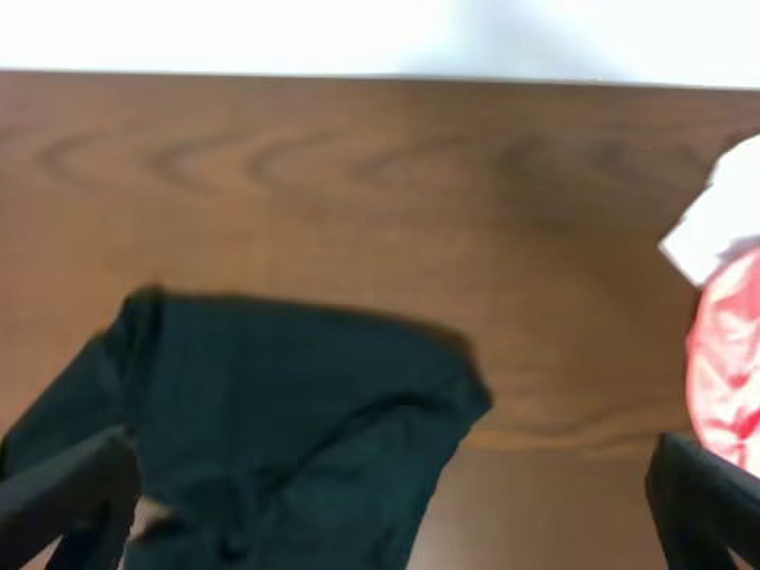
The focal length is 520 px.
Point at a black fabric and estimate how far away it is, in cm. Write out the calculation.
Pixel: (298, 409)
Edges: (19, 420), (450, 454)
Size in the image = sqrt((450 - 19)**2 + (454 - 420)**2) = 432 px
Actual size ~ 36.3 cm
Depth = focal length * actual size / size in the image = 520 * 36.3 / 432 = 43.7 cm
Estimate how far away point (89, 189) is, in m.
0.49
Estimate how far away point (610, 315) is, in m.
0.44
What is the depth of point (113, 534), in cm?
8.5
